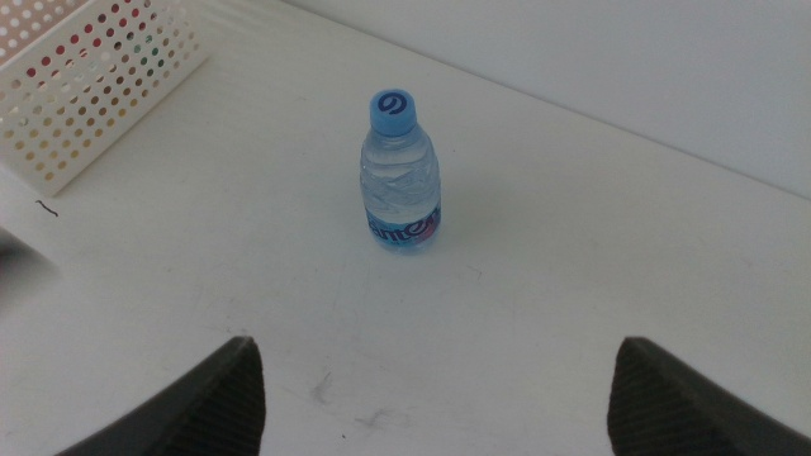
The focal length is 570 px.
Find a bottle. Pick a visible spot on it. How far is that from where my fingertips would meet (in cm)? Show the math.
Where the fingertips would meet: at (438, 379), depth ≈ 11.9 cm
Bottle: at (398, 157), depth ≈ 39.9 cm
Forward = object depth - fingertip depth = 39.9 - 11.9 = 28.0 cm
Right of the fingertips ≈ -1.2 cm
Down from the fingertips ≈ -8.0 cm
Distance = √(forward² + right² + down²) = √(28.0² + (-1.2)² + (-8.0)²) = 29.1 cm
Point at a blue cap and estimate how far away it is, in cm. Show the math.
Position in the image: (393, 113)
Edges: (393, 89), (393, 136)
Size in the image = 136 - 89 = 47 px
Actual size ≈ 3.0 cm
Distance = focal length · actual size / size in the image = 570 · 3.0 / 47 = 36.4 cm
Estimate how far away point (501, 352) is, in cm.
47.0
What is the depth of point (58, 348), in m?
0.477
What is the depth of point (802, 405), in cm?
43.2
